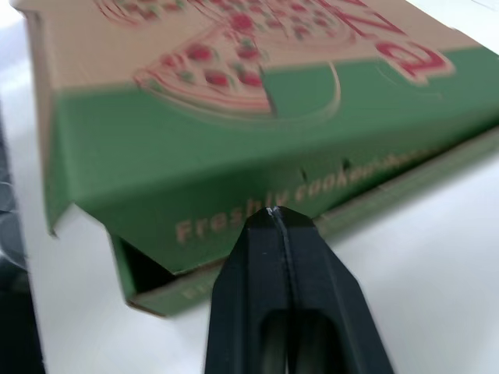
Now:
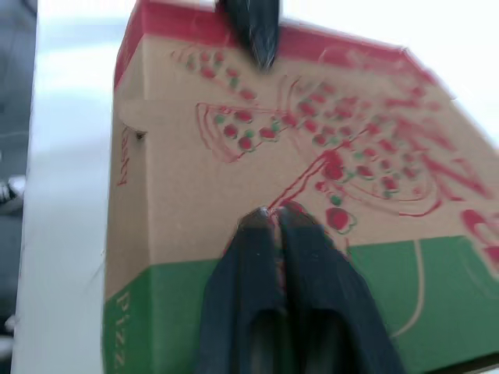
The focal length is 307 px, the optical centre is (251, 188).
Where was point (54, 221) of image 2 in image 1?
[31, 175]
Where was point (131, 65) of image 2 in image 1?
out of view
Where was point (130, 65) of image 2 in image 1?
out of view
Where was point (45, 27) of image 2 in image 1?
out of view
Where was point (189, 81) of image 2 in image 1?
out of view
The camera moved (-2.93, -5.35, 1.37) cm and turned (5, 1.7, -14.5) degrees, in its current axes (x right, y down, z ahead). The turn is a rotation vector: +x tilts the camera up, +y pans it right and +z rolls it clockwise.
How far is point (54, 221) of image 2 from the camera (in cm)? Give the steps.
In image 1: (31, 175)
Lens distortion: small
With the camera's turn undone = (31, 175) rotated by (-5, -1.7, 14.5) degrees = (26, 145)
Disparity in y = 145 - 221 = -76 px
Pixels from centre = 145 - 188 = -43 px
Depth = (focal length × move down - pixels from centre × move ahead) / disparity = (307 × (-5.35) - (-43) × 1.37) / (-76) = (-1642.45 - (-58.91)) / (-76) = -1583.54 / (-76) = 20.8 cm
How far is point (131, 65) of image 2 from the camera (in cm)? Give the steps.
In image 1: out of view, so can't triangulate
Estimated depth ≈ 14.6 cm
